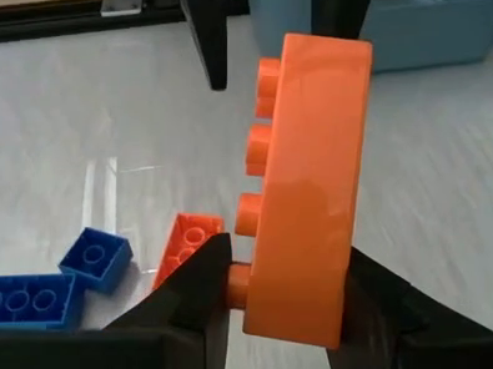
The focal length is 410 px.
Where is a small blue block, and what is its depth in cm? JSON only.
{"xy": [96, 261], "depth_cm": 24.5}
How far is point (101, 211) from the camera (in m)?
0.31
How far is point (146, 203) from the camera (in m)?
0.31
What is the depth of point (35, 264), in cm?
27.8
